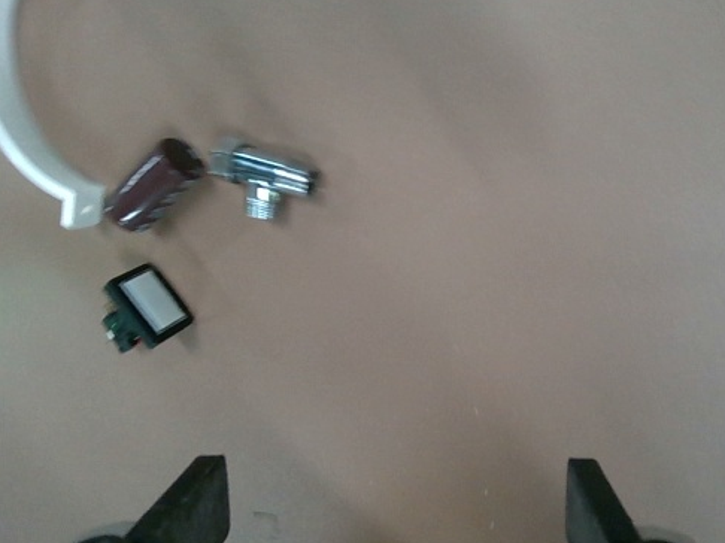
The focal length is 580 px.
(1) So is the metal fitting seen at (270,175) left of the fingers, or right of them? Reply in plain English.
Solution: In the photo, the metal fitting seen at (270,175) is found to the left of the gripper.
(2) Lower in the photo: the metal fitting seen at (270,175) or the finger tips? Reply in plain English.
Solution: In the photo, the finger tips appear lower than the metal fitting seen at (270,175).
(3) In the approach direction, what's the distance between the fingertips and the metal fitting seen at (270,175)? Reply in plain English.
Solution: Looking down the gripper's axis, the fingertips are behind the metal fitting seen at (270,175) by 0.163 meters.
